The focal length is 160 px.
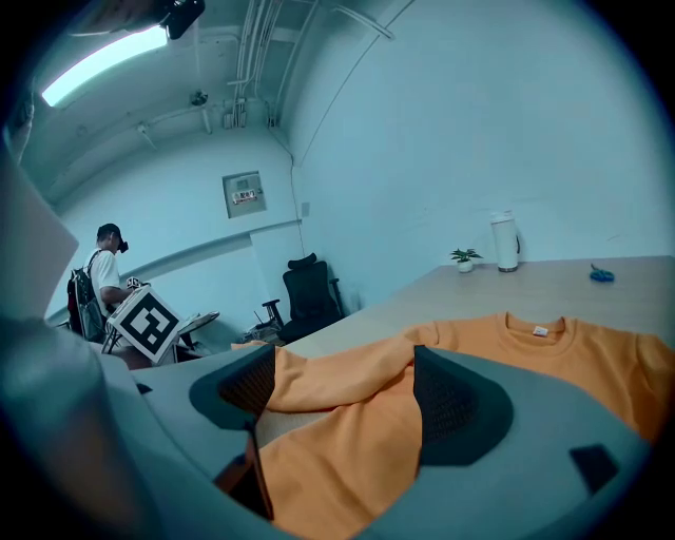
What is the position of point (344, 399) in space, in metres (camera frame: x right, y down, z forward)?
(0.007, 0.164, 0.170)

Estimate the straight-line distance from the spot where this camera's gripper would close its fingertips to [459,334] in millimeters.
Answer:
242

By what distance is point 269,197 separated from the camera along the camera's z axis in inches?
68.80

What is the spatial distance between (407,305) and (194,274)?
207.7 cm

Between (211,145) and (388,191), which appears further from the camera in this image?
(211,145)

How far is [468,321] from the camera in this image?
23.6 centimetres

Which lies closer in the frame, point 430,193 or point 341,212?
point 430,193

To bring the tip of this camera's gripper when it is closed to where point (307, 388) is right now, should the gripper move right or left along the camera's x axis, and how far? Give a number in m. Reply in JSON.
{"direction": "left", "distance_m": 0.038}

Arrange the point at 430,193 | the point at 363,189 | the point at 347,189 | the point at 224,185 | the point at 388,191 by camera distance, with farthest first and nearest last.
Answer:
the point at 224,185 > the point at 347,189 > the point at 363,189 > the point at 388,191 > the point at 430,193

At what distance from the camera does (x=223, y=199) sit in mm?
1513

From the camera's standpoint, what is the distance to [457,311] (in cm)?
30.8

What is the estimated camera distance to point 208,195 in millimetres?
1429

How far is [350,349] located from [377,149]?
100.2 centimetres

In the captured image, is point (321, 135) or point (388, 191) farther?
point (321, 135)

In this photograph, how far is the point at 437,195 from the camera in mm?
614

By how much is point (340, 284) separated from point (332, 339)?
4.452 ft

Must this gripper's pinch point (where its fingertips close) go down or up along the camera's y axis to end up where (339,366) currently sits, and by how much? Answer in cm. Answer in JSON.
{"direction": "down", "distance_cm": 10.6}

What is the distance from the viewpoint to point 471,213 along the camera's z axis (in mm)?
511

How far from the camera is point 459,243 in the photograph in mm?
596

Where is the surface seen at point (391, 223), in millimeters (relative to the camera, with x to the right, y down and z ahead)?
(313, -273, 897)

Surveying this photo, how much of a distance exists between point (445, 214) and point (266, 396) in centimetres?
80.8

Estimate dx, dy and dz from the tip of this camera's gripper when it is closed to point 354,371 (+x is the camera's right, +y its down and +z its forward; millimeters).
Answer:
(30, 95, 101)

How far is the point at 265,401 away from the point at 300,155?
211.9 cm

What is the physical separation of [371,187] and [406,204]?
28.0cm

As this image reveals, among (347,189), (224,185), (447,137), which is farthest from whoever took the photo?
(224,185)

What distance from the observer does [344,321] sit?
451 millimetres

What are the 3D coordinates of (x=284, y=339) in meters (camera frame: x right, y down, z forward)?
(-0.410, 0.526, 1.116)
